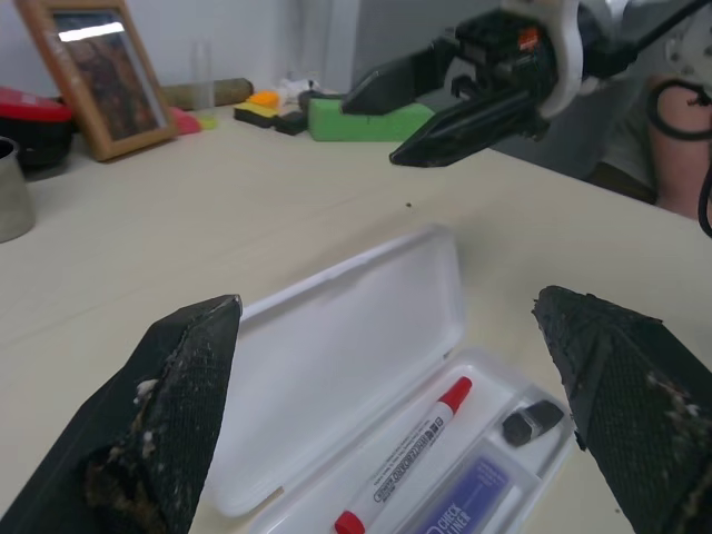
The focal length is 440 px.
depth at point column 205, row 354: 3.1 in
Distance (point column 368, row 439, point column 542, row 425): 4.2 in
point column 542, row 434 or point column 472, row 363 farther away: point column 472, row 363
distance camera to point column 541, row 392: 11.4 in
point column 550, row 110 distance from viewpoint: 9.3 in
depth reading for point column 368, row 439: 9.8 in
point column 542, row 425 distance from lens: 10.3 in
